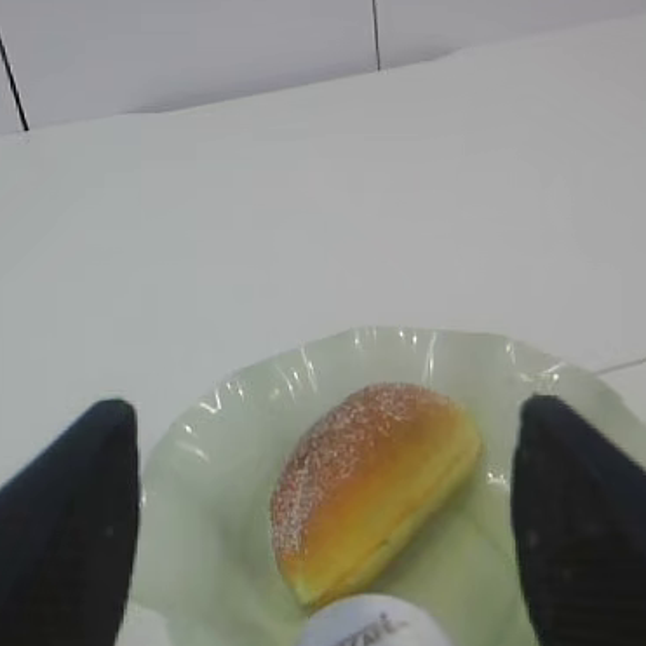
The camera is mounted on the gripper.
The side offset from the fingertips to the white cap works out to 0.009 metres to the right.
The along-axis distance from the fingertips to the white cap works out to 0.016 metres.
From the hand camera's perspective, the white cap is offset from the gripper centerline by 0.051 metres down.
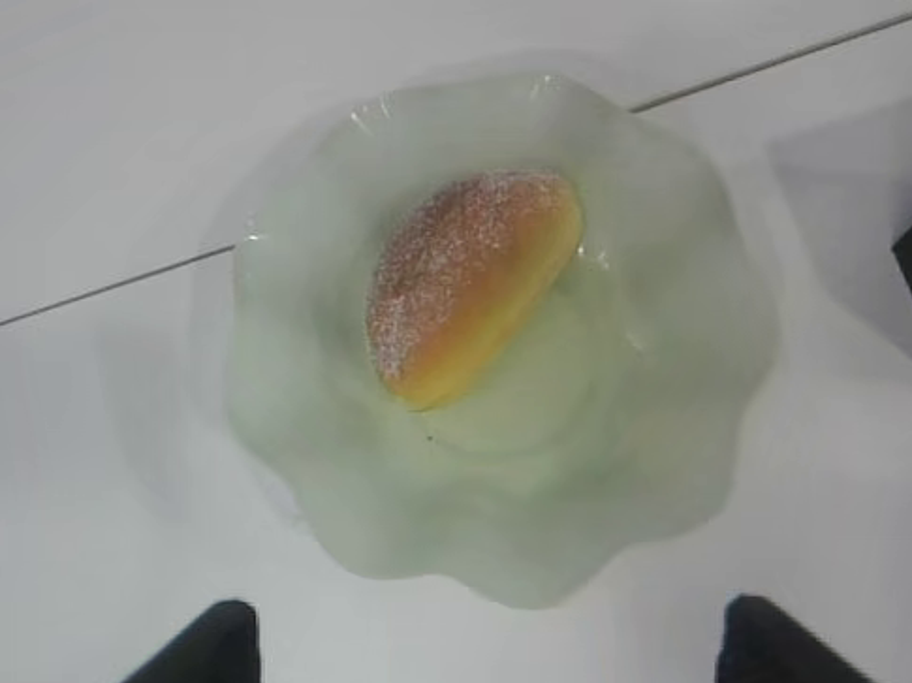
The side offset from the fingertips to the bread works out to 0.004 metres to the left.
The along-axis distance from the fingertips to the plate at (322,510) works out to 0.223 metres.
